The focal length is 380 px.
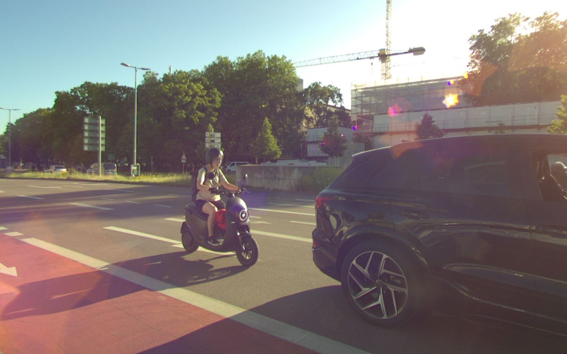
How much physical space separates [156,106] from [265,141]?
27.3m

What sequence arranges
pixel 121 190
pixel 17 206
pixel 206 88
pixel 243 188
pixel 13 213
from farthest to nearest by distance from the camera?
pixel 206 88, pixel 121 190, pixel 17 206, pixel 13 213, pixel 243 188

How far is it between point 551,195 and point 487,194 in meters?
0.40

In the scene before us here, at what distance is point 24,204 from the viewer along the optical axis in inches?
553

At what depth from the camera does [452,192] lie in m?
3.15

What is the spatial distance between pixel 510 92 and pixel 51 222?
2080 inches

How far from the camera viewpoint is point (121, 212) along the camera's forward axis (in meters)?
11.4

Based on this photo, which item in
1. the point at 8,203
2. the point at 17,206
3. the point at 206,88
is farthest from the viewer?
the point at 206,88

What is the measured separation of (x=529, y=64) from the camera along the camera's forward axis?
47007 mm

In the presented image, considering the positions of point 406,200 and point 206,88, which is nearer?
point 406,200

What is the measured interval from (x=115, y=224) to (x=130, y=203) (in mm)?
4896

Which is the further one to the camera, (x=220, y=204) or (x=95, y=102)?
(x=95, y=102)

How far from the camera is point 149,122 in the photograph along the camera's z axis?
5947 cm

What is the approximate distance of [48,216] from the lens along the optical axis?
10.8 m

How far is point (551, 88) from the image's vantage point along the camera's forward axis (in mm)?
47957

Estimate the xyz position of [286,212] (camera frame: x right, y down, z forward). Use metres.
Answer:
(0.09, 0.96, 10.82)

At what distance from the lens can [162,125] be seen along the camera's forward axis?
62153 millimetres

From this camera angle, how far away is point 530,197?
274 centimetres

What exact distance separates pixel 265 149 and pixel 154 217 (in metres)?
30.4

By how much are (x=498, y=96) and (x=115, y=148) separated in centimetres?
6087

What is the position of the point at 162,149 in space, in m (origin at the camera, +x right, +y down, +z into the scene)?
(-20.43, -4.59, 63.78)

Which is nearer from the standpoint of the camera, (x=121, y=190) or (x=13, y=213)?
(x=13, y=213)

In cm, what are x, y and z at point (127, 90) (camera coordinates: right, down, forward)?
(-3164, -1695, 7590)
